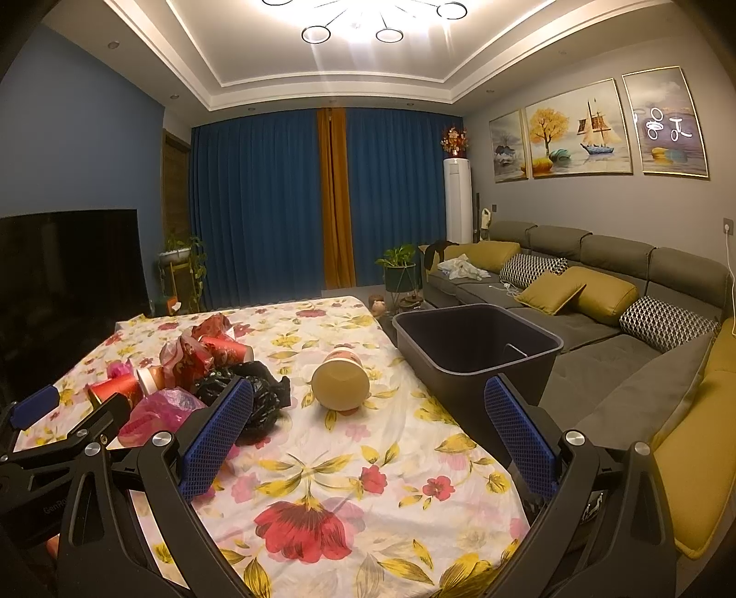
**Give me the depth of pixel x=402, y=292. [m]**
~1.62 metres

**The grey sofa seen at x=579, y=328 or the dark bin seen at x=478, y=354: which one is farther away from the camera?**
the grey sofa

**Of pixel x=444, y=445 and the paper cup seen at x=341, y=382, which has the smaller depth?**
pixel x=444, y=445

**Depth-wise, which is further back, pixel x=370, y=279 or pixel x=133, y=252?**
pixel x=370, y=279

